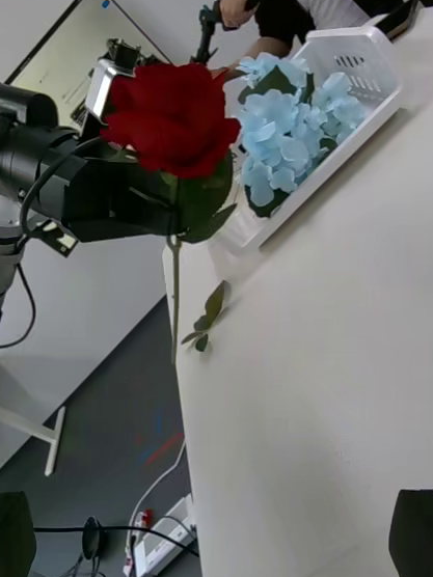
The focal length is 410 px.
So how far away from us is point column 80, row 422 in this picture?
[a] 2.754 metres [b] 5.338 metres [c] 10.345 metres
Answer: a
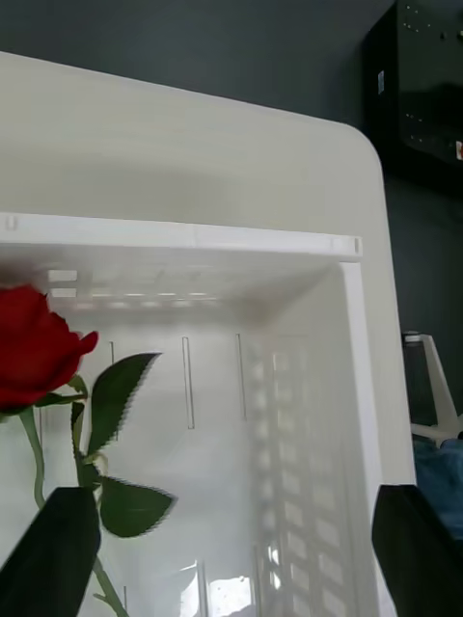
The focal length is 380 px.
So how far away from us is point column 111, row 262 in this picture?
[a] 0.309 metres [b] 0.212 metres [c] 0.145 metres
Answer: b
